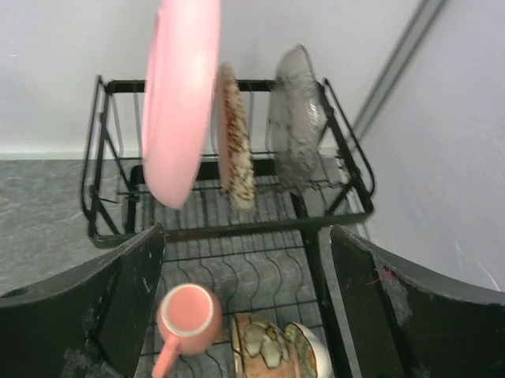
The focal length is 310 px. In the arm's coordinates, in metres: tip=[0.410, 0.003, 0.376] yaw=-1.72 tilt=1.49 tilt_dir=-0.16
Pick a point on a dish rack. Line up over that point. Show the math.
Dish rack: at (256, 257)
Going straight down, the gripper lands at: (224, 347)
Error right in the picture ≈ 0.048 m
Error up in the picture ≈ 0.135 m
Picture right, in the arm's axes = (cos(yaw), sin(yaw)) = (cos(-1.72), sin(-1.72)) = (-0.149, -0.989)
Picture up, in the arm's axes = (-sin(yaw), cos(yaw)) = (0.989, -0.149)
Move = error right × picture right + error up × picture up = 0.048 × (-0.149, -0.989) + 0.135 × (0.989, -0.149) = (0.126, -0.068) m
Target = tip + move = (0.410, 0.003) + (0.126, -0.068) = (0.536, -0.065) m
Distance to move = √(0.126² + (-0.068)²) = 0.143 m
Lined up before the move (within 0.02 m)? 0.143 ≥ 0.02, so no
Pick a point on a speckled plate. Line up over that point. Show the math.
Speckled plate: at (297, 125)
Going straight down, the gripper lands at: (224, 347)
Error right in the picture ≈ 0.049 m
Error up in the picture ≈ 0.133 m
Picture right, in the arm's axes = (cos(yaw), sin(yaw)) = (cos(-1.72), sin(-1.72)) = (-0.149, -0.989)
Picture up, in the arm's axes = (-sin(yaw), cos(yaw)) = (0.989, -0.149)
Move = error right × picture right + error up × picture up = 0.049 × (-0.149, -0.989) + 0.133 × (0.989, -0.149) = (0.124, -0.068) m
Target = tip + move = (0.410, 0.003) + (0.124, -0.068) = (0.534, -0.065) m
Distance to move = √(0.124² + (-0.068)²) = 0.141 m
Lined up before the move (within 0.02 m)? 0.141 ≥ 0.02, so no
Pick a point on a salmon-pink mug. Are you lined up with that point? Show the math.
Salmon-pink mug: at (188, 318)
Going straight down, the gripper lands at: (224, 347)
Error right in the picture ≈ -0.044 m
Error up in the picture ≈ 0.013 m
Picture right, in the arm's axes = (cos(yaw), sin(yaw)) = (cos(-1.72), sin(-1.72)) = (-0.149, -0.989)
Picture up, in the arm's axes = (-sin(yaw), cos(yaw)) = (0.989, -0.149)
Move = error right × picture right + error up × picture up = -0.044 × (-0.149, -0.989) + 0.013 × (0.989, -0.149) = (0.019, 0.042) m
Target = tip + move = (0.410, 0.003) + (0.019, 0.042) = (0.429, 0.045) m
Distance to move = √(0.019² + 0.042²) = 0.046 m
Lined up (within 0.02 m)? 0.046 ≥ 0.02, so no
